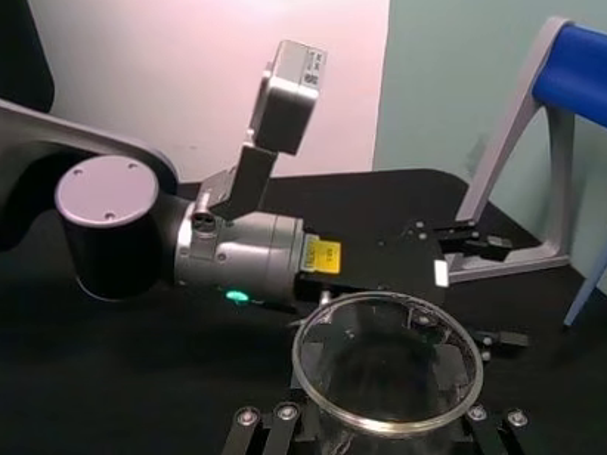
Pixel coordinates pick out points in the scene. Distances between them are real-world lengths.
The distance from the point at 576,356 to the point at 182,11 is 0.775m.
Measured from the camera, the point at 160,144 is 1.047m away.
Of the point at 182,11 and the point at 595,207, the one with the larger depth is the point at 182,11.
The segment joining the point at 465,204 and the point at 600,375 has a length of 0.197m.
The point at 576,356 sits 0.506m from the camera.
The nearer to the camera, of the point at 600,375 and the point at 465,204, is the point at 600,375.
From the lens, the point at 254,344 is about 0.501m away.
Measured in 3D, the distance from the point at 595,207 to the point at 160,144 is 0.733m.
